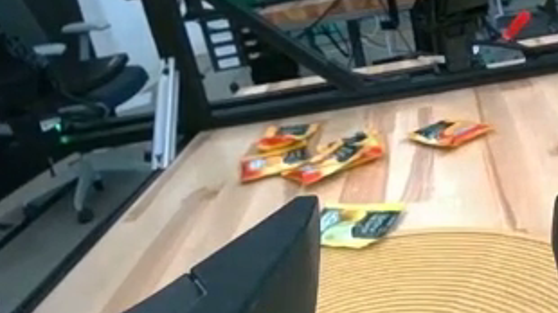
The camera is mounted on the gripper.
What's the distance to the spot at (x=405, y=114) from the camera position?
0.700 m
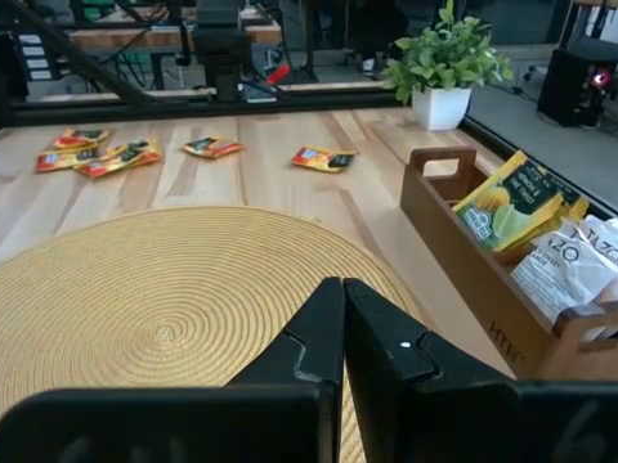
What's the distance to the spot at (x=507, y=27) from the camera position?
4.462 m
